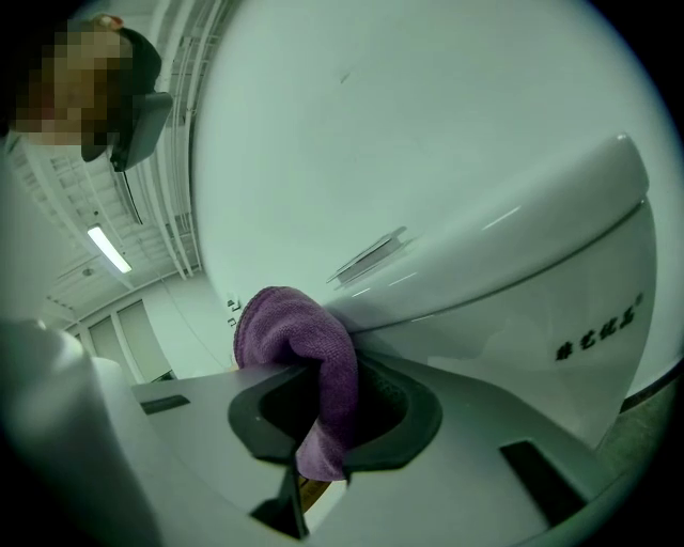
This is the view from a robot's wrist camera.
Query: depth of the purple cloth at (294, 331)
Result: The camera depth at the purple cloth at (294, 331) is 84 mm.
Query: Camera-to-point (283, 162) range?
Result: Point (283, 162) lies at roughly 393 mm from the camera.
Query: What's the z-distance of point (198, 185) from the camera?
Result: The estimated depth of point (198, 185) from the camera is 1193 mm.
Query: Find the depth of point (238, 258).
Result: The range from the camera to point (238, 258) is 915 mm.
